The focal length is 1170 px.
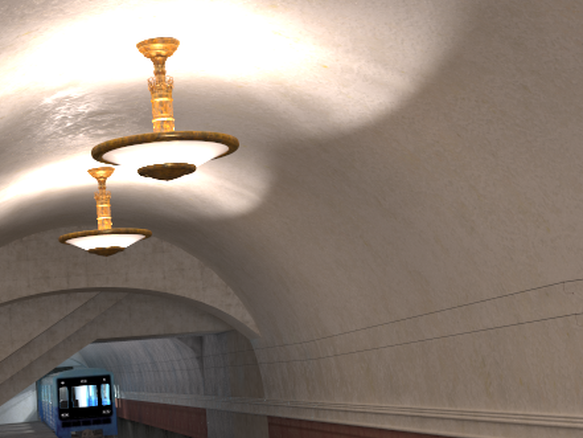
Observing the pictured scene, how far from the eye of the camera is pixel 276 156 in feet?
35.7

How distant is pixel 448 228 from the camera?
31.2ft

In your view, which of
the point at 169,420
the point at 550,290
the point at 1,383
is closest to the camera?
the point at 550,290

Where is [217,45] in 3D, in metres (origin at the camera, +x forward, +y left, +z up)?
(8.18, 0.52, 1.21)

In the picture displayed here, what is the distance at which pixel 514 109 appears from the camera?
24.1ft

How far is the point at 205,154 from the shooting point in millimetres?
7819

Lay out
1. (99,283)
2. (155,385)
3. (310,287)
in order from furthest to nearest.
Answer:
(155,385) > (99,283) > (310,287)

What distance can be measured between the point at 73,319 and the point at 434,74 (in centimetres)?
1217

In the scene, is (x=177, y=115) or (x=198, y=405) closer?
(x=177, y=115)

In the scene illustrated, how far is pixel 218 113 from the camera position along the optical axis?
1003 cm

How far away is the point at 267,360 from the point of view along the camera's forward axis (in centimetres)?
1782

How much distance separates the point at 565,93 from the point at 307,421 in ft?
32.6

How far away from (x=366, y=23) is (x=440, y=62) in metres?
0.54

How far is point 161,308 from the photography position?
19835 mm

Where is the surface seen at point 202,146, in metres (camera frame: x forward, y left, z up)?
(7.70, 0.58, 0.48)

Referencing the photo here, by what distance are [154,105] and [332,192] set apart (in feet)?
10.9

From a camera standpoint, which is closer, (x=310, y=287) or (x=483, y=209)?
(x=483, y=209)

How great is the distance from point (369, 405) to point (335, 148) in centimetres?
430

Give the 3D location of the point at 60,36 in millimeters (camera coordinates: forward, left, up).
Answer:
(7301, 1451, 1144)

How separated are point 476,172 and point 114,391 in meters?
34.3

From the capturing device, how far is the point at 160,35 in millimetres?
7855

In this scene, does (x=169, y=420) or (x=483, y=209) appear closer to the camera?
(x=483, y=209)

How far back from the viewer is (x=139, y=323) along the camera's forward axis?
776 inches
